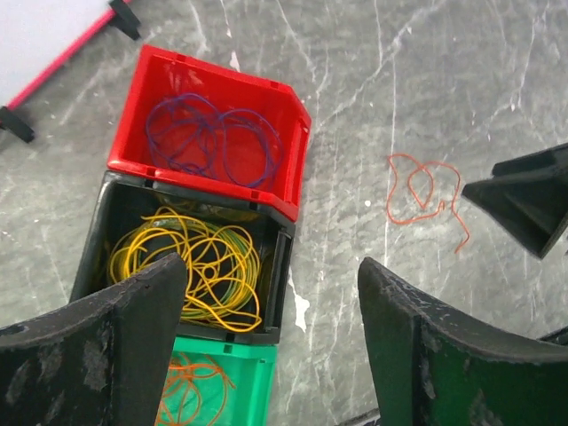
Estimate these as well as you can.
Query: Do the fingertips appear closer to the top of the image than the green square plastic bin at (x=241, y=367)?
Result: Yes.
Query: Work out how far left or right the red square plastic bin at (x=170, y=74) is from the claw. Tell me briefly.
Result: About 10.4 centimetres left.
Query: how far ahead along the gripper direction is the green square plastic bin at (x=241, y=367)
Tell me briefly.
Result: Approx. 3.9 centimetres.
